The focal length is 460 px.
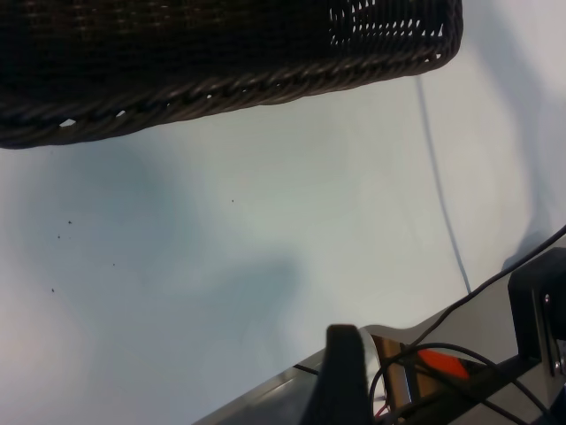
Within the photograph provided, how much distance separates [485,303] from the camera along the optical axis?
44.4cm

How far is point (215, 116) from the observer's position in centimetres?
28.6

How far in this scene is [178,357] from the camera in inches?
11.14

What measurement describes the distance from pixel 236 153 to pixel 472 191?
24.3 cm

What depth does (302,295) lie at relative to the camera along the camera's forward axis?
331 mm

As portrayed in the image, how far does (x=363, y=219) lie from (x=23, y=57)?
244 mm

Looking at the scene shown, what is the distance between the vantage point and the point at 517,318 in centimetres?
38.2

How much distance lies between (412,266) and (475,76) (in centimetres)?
18.3

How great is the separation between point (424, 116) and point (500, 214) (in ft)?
0.459

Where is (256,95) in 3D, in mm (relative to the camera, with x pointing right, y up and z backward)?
(-15, 49, -212)

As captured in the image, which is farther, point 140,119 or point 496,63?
point 496,63

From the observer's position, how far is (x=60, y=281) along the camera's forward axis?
9.63 inches

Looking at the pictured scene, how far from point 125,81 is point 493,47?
1.129ft

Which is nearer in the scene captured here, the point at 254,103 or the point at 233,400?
the point at 254,103

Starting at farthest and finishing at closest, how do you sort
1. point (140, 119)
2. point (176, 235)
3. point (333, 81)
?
point (176, 235) → point (333, 81) → point (140, 119)

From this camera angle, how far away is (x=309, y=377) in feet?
1.575

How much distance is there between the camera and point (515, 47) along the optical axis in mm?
448

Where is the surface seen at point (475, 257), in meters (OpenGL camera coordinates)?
(0.176, -0.053, -0.433)

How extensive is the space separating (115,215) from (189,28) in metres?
0.114

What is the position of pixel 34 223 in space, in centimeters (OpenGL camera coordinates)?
(-13.0, -1.2, -23.7)

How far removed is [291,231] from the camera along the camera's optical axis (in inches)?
12.69

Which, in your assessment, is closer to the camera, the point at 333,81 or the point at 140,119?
the point at 140,119

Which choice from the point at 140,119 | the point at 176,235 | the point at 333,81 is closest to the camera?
the point at 140,119
